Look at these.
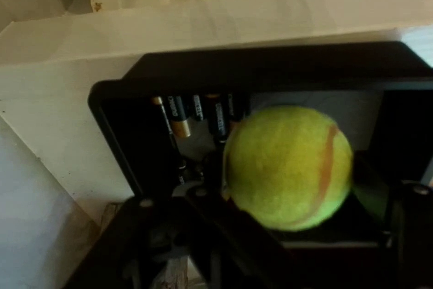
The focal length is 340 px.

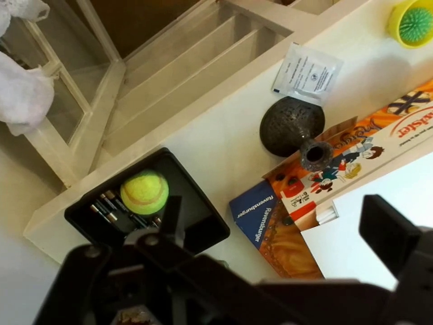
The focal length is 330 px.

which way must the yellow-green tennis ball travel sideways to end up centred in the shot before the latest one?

left

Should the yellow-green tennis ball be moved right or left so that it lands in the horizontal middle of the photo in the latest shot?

right

